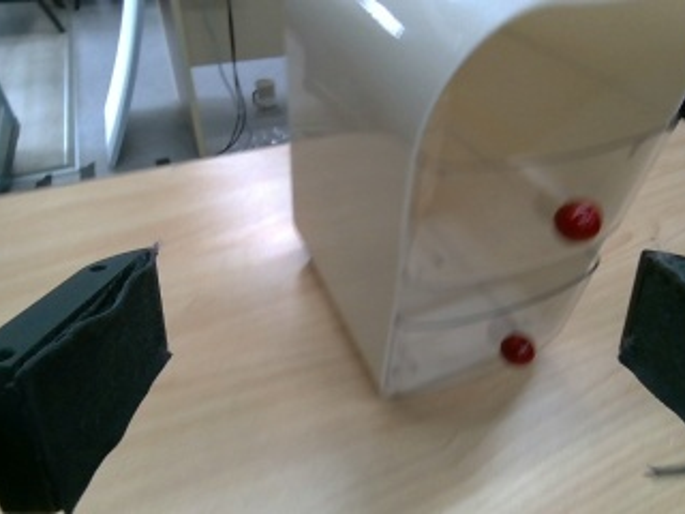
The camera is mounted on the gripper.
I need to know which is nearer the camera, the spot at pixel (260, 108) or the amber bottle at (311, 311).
not in the image
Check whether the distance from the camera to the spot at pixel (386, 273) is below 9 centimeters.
no
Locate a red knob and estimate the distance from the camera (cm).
(516, 348), 24.7 centimeters
